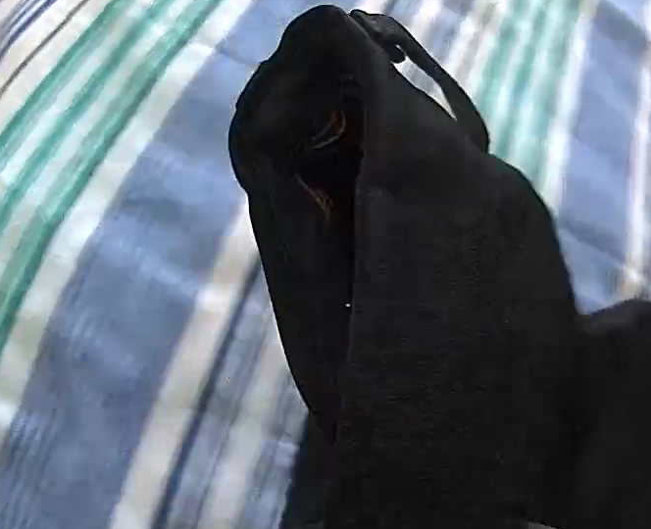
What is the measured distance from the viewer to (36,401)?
0.222 m

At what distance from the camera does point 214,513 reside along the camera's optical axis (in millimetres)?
228

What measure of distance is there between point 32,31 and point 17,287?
140 mm

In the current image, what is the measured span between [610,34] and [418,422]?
17.82 inches

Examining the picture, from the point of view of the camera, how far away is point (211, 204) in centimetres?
27.6

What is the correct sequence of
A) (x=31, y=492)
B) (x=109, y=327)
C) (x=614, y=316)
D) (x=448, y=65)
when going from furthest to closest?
(x=448, y=65)
(x=614, y=316)
(x=109, y=327)
(x=31, y=492)

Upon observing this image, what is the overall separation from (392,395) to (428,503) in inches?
0.65

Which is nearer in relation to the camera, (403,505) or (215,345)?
(403,505)

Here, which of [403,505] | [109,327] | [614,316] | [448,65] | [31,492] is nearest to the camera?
[403,505]

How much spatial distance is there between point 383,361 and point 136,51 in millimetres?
264

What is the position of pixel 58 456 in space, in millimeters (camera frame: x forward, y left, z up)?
(217, 110, -73)

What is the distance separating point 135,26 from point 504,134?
22.2cm

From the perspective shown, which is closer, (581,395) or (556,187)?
(581,395)

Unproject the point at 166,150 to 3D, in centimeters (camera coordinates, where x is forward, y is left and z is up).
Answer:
(27.9, 7.7, 5.5)

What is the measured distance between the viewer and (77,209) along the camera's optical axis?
25.6 centimetres

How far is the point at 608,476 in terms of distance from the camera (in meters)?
0.265

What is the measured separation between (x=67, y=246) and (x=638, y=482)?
0.302 m

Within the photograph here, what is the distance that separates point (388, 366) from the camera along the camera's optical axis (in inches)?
3.45

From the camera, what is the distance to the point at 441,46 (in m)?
0.359

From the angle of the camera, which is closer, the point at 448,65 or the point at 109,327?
the point at 109,327

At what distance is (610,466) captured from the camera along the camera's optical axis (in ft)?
0.878

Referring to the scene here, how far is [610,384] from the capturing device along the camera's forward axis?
28.3 cm

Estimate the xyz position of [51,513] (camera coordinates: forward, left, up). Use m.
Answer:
(0.208, 0.112, -0.094)
